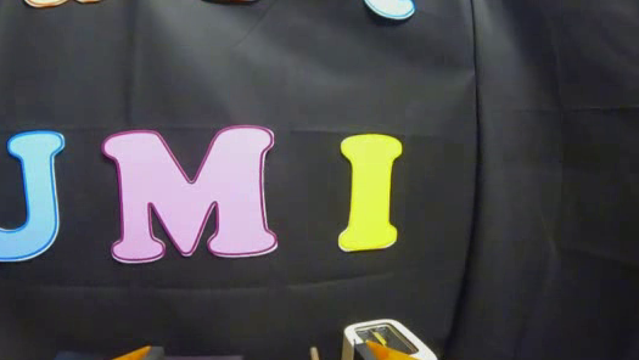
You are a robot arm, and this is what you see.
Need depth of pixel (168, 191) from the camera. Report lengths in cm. 74.6 cm
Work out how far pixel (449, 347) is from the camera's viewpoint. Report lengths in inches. 40.3 in
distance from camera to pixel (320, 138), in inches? 33.1 in
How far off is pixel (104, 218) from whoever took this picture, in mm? 705 mm
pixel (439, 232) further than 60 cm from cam yes
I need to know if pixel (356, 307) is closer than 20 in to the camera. no
